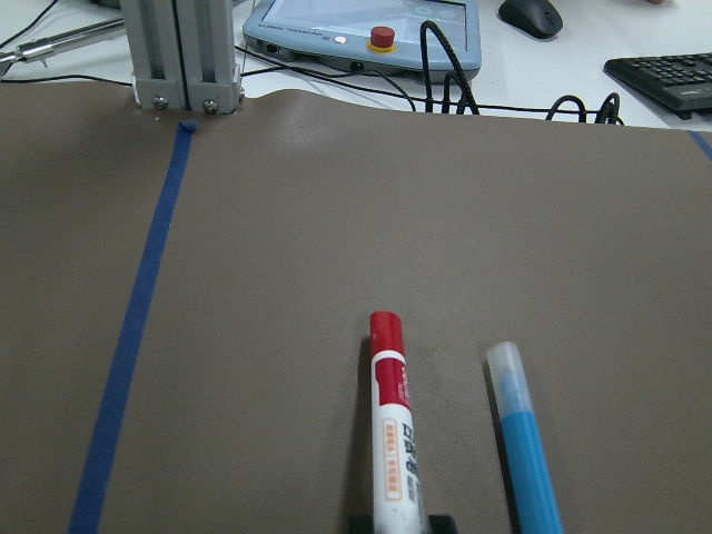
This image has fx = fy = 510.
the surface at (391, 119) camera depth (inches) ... 15.3
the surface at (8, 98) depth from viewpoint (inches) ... 13.9
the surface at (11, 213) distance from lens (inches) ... 11.1
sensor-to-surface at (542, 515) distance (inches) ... 7.6
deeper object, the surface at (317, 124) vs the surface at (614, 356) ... surface at (317, 124)
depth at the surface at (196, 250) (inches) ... 10.9
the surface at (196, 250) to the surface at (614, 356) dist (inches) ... 8.9
